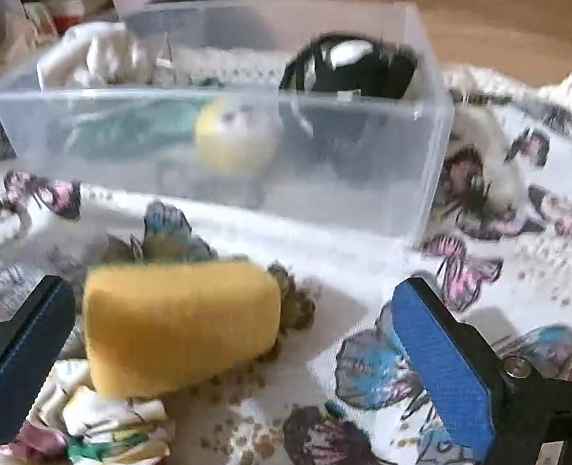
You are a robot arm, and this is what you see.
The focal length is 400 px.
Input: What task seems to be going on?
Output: The gripper seems to be picking up or setting down a small item near a bin of objects.
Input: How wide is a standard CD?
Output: A standard CD is about 12 centimeters across.
Input: depth of the point at 271,383
Output: Looking through the camera, the point at 271,383 is about 144 mm away.
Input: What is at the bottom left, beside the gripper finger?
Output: A scrunched, multicolored piece of fabric
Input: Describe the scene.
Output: A gripper with blue pads reaches over a white cloth printed with colorful butterflies. A yellow sponge-like block sits between its fingers, with a patterned scrunched fabric item nearby. Behind them is a clear plastic box holding several small items.
